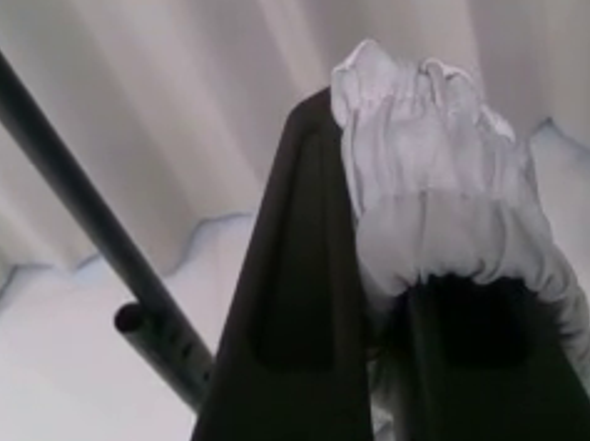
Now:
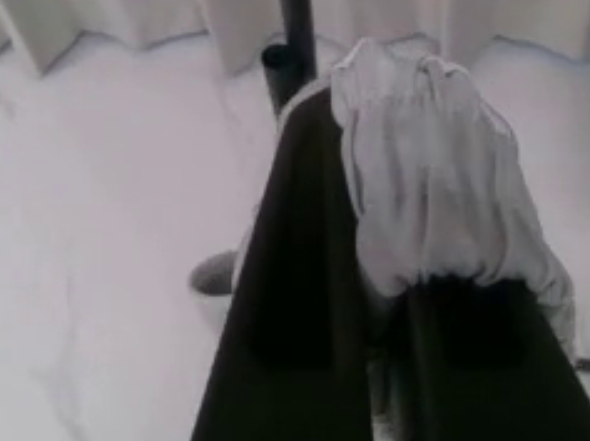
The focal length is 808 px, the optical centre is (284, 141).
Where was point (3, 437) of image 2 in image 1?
out of view
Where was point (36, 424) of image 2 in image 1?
out of view
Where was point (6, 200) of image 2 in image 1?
out of view
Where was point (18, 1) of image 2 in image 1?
out of view
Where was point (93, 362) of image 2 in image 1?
out of view
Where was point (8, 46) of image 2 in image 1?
out of view
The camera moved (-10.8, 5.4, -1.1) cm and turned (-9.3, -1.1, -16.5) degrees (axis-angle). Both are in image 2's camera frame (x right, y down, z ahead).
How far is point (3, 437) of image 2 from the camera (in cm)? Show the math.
Match in image 1: out of view, so can't triangulate
Depth by eye: about 118.3 cm
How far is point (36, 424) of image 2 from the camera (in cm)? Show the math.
Match in image 1: out of view, so can't triangulate
Depth by eye: about 118.7 cm
